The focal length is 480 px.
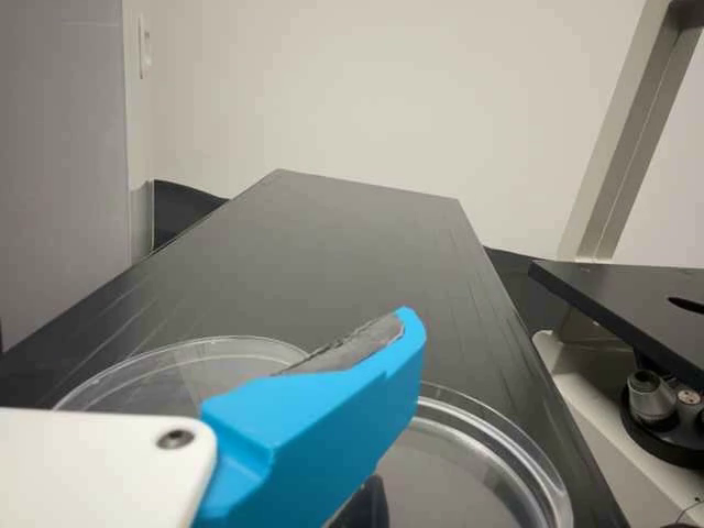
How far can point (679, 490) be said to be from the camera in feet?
0.928

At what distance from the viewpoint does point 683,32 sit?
0.351m

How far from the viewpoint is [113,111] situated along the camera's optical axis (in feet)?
1.095

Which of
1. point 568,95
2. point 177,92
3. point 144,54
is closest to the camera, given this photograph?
point 144,54

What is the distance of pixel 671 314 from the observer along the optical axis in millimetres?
301

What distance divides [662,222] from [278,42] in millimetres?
858

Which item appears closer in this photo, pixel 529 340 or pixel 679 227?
pixel 529 340

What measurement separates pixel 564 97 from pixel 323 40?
48.3 centimetres

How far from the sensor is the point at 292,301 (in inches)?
11.39

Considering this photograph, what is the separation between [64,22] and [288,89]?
0.725m

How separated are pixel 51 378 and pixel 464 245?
349mm

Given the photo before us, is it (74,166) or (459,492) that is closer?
(459,492)

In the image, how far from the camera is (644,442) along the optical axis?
1.013 ft

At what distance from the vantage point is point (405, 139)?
1.004 meters

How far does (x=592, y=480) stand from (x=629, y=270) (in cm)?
24.0

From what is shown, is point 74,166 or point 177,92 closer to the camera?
point 74,166

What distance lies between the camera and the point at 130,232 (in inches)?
14.71

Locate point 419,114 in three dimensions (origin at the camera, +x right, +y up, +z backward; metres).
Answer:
(0.137, 0.303, -0.984)

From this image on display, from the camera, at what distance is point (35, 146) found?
345mm

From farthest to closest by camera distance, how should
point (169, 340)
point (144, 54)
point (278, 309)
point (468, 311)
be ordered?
1. point (144, 54)
2. point (468, 311)
3. point (278, 309)
4. point (169, 340)

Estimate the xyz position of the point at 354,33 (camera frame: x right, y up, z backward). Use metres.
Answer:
(0.004, 0.452, -0.951)

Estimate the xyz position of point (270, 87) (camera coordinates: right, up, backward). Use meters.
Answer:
(-0.174, 0.370, -1.014)

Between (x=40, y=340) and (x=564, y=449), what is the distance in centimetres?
23.1
